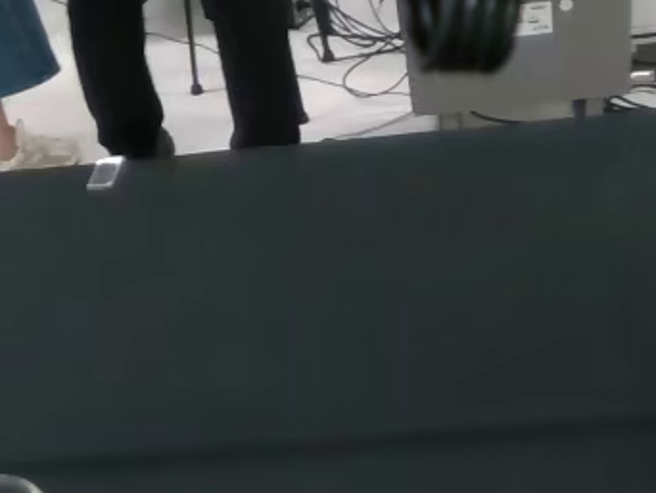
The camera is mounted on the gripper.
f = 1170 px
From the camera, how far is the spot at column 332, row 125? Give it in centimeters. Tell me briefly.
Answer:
Somewhere near 274 centimetres.
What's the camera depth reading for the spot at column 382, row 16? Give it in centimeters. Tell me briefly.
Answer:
Somewhere near 319 centimetres.
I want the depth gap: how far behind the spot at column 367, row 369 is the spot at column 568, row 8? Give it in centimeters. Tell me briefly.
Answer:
About 167 centimetres.
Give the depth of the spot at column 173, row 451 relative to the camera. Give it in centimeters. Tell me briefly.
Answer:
Its depth is about 60 centimetres.
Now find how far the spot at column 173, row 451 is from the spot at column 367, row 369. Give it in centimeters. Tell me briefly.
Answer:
Straight line: 11 centimetres.
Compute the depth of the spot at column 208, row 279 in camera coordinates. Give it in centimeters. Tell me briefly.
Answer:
The spot at column 208, row 279 sits about 74 centimetres away.
